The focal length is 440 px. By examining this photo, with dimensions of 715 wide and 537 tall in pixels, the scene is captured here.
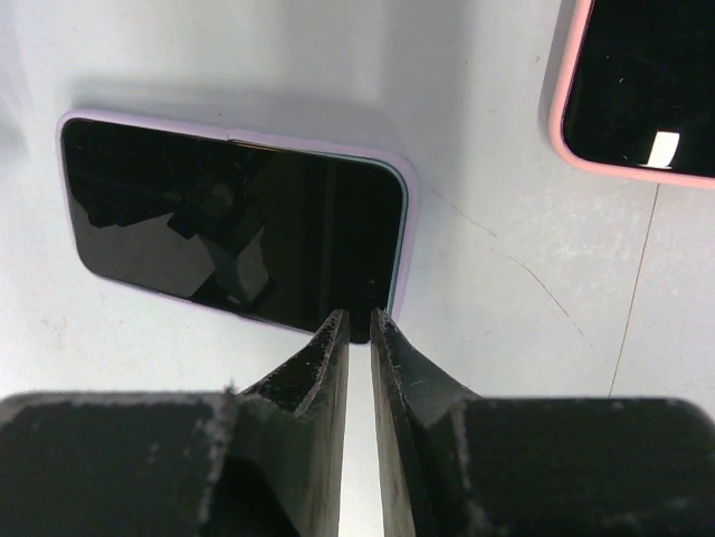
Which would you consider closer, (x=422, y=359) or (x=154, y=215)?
(x=422, y=359)

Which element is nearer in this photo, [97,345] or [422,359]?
[422,359]

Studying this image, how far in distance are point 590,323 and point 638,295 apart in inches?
0.72

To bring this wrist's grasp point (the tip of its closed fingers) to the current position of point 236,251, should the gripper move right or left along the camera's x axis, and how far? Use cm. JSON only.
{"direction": "left", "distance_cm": 5.1}

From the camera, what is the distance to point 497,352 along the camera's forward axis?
172 millimetres

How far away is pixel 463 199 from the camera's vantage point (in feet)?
0.51

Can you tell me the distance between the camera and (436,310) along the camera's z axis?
0.17 meters

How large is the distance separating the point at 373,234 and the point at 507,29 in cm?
7.8

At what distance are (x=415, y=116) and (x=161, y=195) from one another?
110 mm

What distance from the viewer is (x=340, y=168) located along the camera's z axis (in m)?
0.16

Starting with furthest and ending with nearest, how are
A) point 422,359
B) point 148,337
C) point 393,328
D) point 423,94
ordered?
point 148,337 > point 423,94 > point 393,328 > point 422,359

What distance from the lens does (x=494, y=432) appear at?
0.109 ft

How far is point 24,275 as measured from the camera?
246 millimetres

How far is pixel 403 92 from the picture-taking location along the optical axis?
0.486 ft

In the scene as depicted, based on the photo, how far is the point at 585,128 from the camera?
0.417 ft

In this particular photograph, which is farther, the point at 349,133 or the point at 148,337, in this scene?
the point at 148,337

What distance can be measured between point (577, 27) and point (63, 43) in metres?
0.20

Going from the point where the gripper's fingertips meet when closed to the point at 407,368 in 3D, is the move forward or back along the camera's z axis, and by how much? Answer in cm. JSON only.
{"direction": "back", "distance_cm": 5.6}

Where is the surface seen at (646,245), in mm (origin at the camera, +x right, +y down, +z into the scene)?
(94, -7, 143)

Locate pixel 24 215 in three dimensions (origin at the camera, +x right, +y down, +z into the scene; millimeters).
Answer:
(-178, -27, 230)

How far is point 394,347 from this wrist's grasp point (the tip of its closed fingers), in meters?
0.04

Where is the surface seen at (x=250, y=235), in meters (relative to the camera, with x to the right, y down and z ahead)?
(-0.045, -0.013, 0.179)

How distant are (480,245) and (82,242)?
0.598ft

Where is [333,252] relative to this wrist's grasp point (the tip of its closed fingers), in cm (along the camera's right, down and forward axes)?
(-1.0, -2.2, 2.1)

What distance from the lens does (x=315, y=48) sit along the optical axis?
0.498 ft

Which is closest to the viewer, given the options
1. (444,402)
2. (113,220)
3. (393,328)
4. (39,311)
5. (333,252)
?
(444,402)

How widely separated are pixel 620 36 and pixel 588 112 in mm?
20
